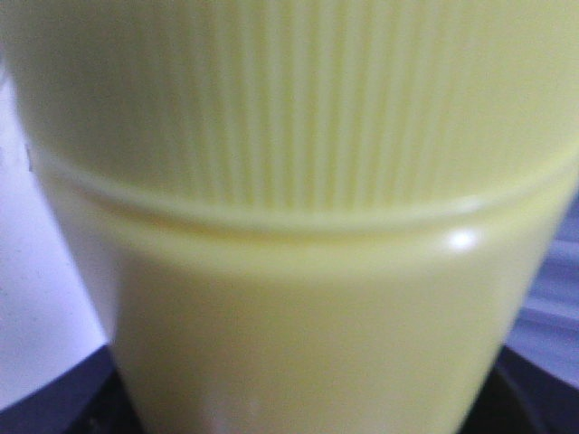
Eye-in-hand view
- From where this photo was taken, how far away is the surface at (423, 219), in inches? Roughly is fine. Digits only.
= 2
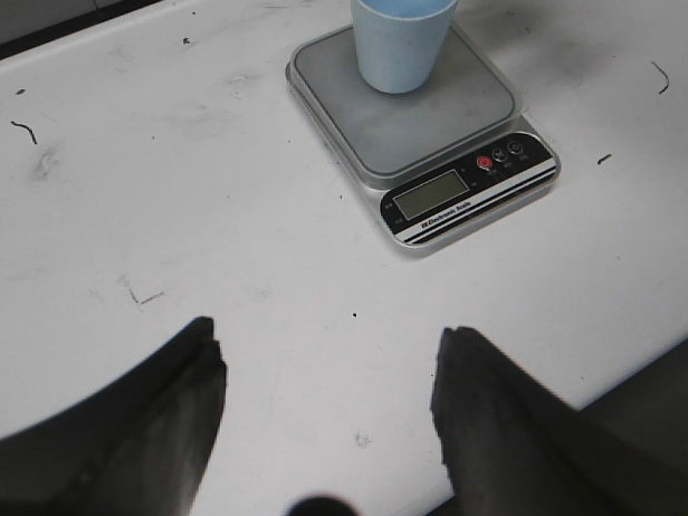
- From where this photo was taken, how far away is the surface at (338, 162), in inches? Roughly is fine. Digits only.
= 17
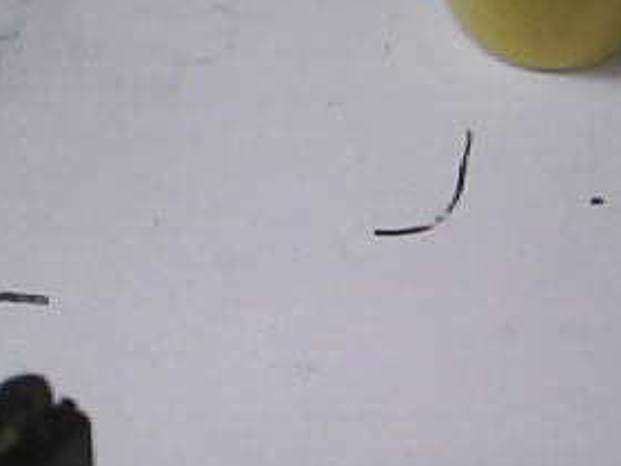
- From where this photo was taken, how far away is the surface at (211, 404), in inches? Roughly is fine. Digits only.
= 11
